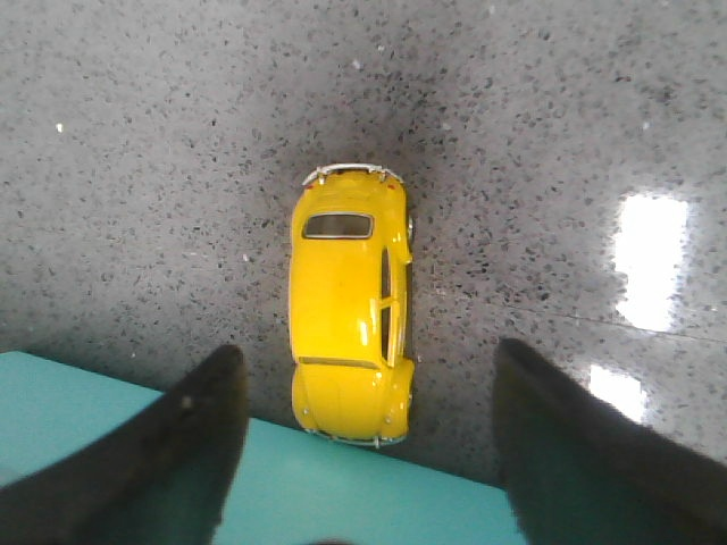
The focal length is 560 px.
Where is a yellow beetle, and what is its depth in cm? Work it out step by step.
Location: (352, 221)
Endpoints: (290, 306), (406, 304)
Span in the image = √((406 - 290)² + (306 - 304)²) = 116 px
Actual span ≈ 4.5 cm
Depth = focal length × actual span / span in the image = 560 × 4.5 / 116 = 21.7 cm
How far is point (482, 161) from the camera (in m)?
0.217
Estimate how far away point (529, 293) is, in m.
0.217
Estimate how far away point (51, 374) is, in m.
0.255
